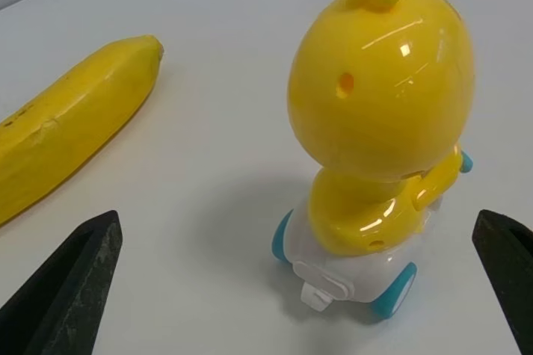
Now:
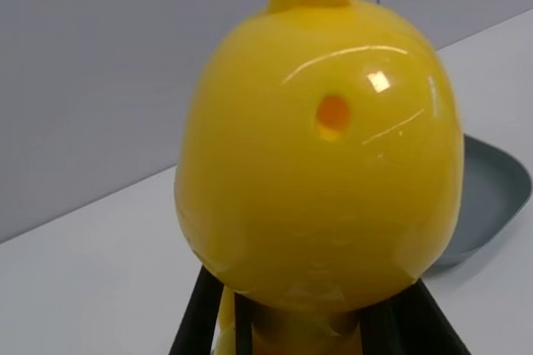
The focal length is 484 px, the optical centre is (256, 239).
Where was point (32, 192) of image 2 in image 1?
out of view
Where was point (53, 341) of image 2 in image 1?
[207, 3]
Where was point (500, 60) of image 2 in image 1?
out of view
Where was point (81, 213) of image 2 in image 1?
out of view
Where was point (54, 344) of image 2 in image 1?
[208, 4]
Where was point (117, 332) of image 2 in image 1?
out of view
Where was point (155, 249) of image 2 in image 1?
out of view
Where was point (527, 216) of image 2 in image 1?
out of view
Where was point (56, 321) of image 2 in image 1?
out of view
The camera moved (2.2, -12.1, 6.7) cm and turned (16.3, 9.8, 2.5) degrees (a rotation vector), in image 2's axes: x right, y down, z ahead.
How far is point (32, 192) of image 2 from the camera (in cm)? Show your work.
Same point in image 1: out of view, so can't triangulate
Depth ≈ 33.8 cm
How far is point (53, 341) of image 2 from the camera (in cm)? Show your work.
Same point in image 1: (207, 3)
Lens distortion: small
Without the rotation = (207, 3) rotated by (-16.3, -9.8, -2.5) degrees = (122, 156)
Parallax in y = 156 − 341 = -185 px
Pixels from centre = 156 − 239 = -83 px
Depth = (focal length × move down − pixels from centre × move ahead) / parallax = (484 × (-12.1) − (-83) × 6.7) / (-185) = (-5856.4 − (-556.1)) / (-185) = -5300.3 / (-185) = 28.7 cm
